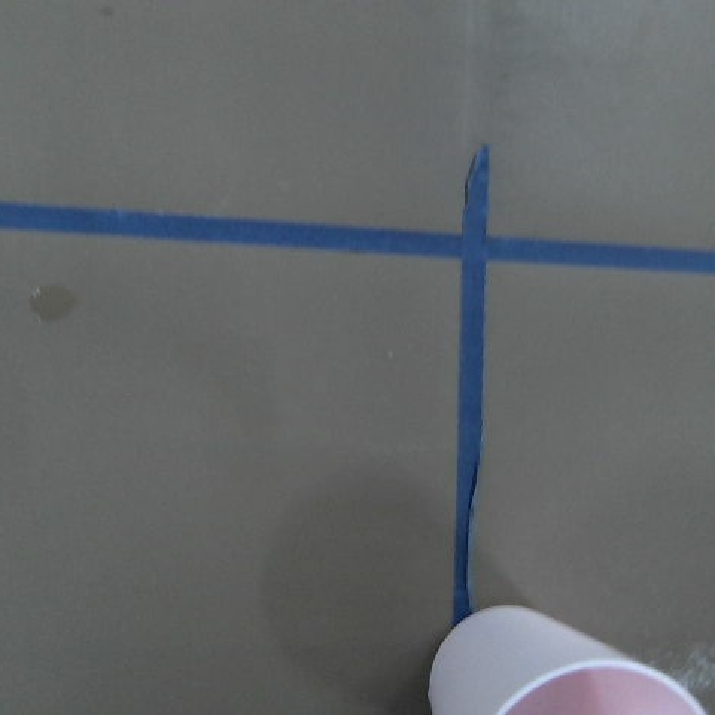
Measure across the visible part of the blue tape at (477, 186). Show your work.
Real size ≈ 18.2 cm
Edge pixels: (464, 617), (477, 154)
Size in the image = √((477 − 464)² + (617 − 154)²) = 463 px
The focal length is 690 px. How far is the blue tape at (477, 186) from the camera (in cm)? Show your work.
Distance = focal length × real size / size in the image = 690 × 18.2 / 463 = 27.1 cm
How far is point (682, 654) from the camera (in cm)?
28.2
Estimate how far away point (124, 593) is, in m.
0.249
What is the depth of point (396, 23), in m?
0.274
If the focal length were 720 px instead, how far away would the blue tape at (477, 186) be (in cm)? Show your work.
Distance = focal length × real size / size in the image = 720 × 18.2 / 463 = 28.3 cm
